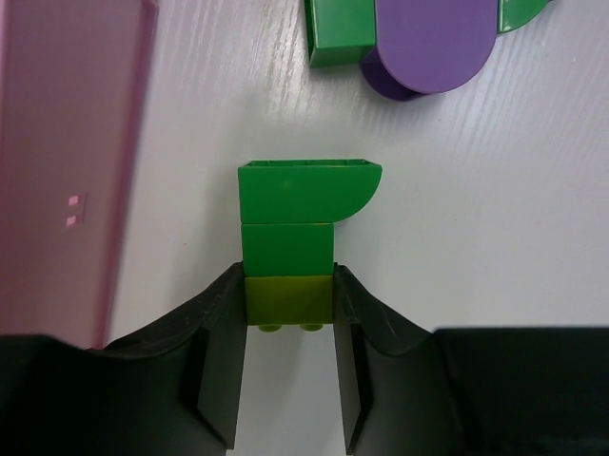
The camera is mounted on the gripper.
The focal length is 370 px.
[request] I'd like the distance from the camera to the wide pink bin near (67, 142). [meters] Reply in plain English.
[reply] The distance from the camera to the wide pink bin near (67, 142) is 0.101 meters.
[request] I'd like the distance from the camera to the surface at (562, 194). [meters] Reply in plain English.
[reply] The distance from the camera to the surface at (562, 194) is 0.159 meters.
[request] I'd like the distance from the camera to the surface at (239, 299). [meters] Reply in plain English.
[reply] The distance from the camera to the surface at (239, 299) is 0.122 meters.
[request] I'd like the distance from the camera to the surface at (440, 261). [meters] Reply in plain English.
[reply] The distance from the camera to the surface at (440, 261) is 0.164 meters.
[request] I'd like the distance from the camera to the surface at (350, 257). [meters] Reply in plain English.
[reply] The distance from the camera to the surface at (350, 257) is 0.162 meters.
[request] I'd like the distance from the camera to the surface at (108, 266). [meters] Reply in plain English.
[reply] The distance from the camera to the surface at (108, 266) is 0.154 meters.
